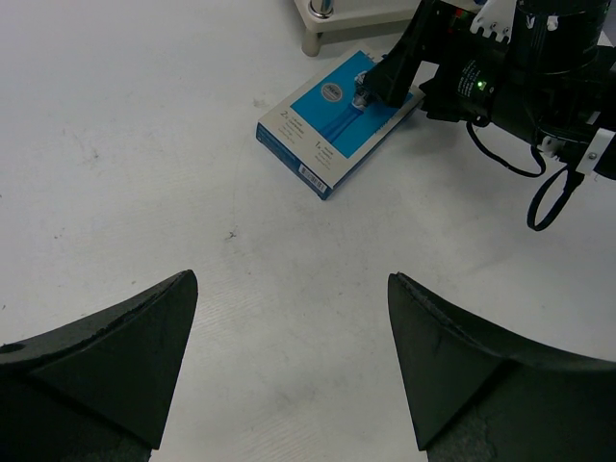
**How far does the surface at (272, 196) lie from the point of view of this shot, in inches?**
16.8

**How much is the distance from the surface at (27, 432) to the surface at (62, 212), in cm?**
37.8

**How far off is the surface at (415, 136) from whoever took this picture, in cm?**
49.0

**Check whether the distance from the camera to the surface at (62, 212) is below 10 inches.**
No

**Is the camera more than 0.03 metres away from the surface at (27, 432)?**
Yes

